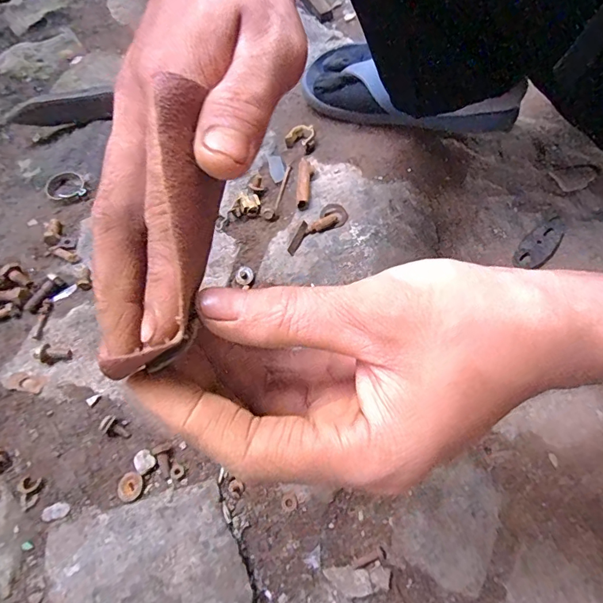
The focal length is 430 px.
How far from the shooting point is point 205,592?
298 millimetres

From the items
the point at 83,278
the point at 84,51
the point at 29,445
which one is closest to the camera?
the point at 29,445

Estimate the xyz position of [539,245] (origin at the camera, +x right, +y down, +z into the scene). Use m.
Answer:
(0.236, -0.056, 0.407)

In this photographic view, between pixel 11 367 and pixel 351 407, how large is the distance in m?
0.360

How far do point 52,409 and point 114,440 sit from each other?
0.199 feet

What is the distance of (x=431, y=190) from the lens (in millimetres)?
456

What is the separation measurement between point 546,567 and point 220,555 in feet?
0.733

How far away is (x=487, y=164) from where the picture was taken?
18.26 inches

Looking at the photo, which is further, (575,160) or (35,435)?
(575,160)

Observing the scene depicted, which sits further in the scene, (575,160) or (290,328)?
(575,160)

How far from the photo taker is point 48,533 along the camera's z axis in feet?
1.077

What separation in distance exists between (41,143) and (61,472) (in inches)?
14.59

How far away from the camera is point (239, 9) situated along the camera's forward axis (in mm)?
135

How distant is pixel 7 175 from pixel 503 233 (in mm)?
540

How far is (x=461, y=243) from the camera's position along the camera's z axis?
1.379 feet

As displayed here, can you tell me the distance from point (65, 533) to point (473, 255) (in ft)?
1.321

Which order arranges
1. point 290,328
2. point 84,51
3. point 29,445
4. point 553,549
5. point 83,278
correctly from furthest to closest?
1. point 84,51
2. point 83,278
3. point 29,445
4. point 553,549
5. point 290,328

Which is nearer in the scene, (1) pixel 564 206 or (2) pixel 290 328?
(2) pixel 290 328

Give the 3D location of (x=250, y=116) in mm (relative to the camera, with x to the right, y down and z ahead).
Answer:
(-16, -57, 130)

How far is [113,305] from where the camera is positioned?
5.70 inches

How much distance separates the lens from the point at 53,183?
0.472 meters

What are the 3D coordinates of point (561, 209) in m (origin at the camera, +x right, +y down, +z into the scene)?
(0.276, -0.098, 0.431)

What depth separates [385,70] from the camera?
379 millimetres
